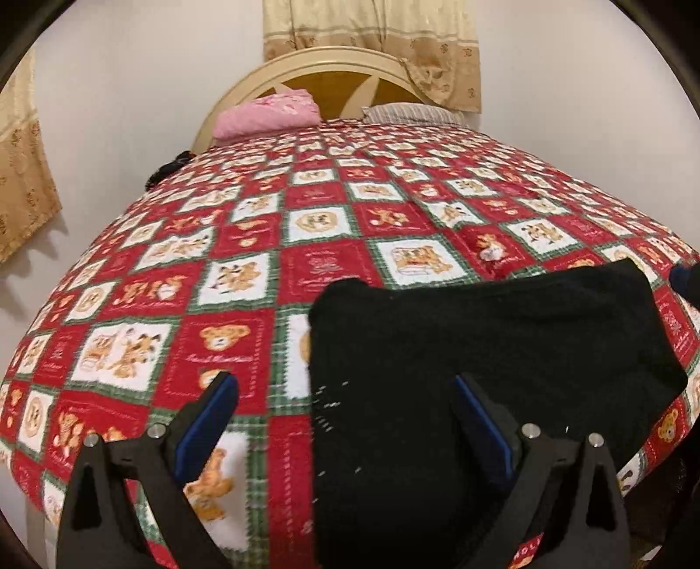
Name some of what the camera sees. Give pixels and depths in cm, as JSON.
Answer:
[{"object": "pink pillow", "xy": [267, 116], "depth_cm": 110.9}, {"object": "cream headboard", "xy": [333, 70], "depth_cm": 123.8}, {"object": "striped pillow", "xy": [411, 114], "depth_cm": 122.5}]

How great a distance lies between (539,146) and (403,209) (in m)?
2.233

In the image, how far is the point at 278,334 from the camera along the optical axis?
201mm

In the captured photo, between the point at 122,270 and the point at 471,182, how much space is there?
61.7 cm

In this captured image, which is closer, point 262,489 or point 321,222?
point 262,489

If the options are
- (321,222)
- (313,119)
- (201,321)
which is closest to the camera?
(201,321)

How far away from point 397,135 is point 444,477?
105.0 cm

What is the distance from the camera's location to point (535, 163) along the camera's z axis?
0.683m

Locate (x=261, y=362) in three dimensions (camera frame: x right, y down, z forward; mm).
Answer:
(-57, 44, 182)

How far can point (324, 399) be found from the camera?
5.27 inches

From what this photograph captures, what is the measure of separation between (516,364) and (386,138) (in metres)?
0.928

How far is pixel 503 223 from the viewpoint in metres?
0.299

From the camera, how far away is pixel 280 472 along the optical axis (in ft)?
0.407

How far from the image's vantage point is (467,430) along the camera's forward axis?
79 millimetres

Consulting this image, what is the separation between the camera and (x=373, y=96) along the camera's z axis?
4.522 feet

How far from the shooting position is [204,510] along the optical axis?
0.103 meters

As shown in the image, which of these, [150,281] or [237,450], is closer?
[237,450]

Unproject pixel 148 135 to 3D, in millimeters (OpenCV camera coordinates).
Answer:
(-1407, -1196, 1287)
